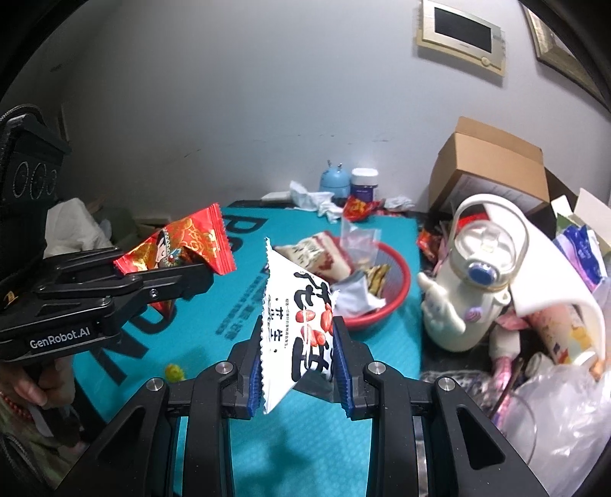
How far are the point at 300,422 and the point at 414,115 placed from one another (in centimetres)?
65.0

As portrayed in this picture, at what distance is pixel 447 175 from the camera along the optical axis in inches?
14.30

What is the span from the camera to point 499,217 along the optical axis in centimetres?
25.6

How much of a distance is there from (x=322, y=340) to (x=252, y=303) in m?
0.285

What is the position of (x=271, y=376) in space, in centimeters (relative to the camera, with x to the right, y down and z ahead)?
(-1.1, 4.2, 7.9)

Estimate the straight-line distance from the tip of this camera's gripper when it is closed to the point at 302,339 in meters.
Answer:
0.037

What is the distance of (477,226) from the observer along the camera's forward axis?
0.208m

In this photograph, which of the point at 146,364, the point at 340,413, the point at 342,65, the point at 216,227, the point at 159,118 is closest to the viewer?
the point at 216,227

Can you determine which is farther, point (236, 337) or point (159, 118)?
point (159, 118)

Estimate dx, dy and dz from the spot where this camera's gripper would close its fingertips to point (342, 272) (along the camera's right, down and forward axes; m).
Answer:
(0.049, -0.023, 0.150)

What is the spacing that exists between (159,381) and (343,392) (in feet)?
0.219

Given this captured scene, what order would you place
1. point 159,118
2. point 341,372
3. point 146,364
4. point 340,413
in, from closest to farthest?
point 341,372 < point 340,413 < point 146,364 < point 159,118

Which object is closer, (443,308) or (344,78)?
(443,308)

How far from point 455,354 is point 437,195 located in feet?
1.141

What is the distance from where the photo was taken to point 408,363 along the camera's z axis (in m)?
0.245

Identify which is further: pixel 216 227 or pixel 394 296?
pixel 394 296

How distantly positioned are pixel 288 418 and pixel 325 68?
0.708 m

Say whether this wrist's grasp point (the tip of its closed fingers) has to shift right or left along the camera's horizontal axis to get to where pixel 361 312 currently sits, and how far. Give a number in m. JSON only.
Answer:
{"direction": "right", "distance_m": 0.067}

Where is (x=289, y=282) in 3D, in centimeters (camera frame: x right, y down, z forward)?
(-0.5, 1.0, 10.5)

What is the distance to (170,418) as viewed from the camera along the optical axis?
0.058 meters

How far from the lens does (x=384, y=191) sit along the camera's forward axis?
0.600m

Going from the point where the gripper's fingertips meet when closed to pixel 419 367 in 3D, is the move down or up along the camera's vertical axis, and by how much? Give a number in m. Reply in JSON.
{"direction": "down", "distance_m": 0.092}

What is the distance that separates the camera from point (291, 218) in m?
0.586

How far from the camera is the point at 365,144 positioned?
546 millimetres

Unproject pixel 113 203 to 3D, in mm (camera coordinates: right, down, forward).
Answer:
(-1227, -379, 1149)

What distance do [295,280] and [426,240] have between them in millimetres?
426

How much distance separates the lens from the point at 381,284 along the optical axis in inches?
12.05
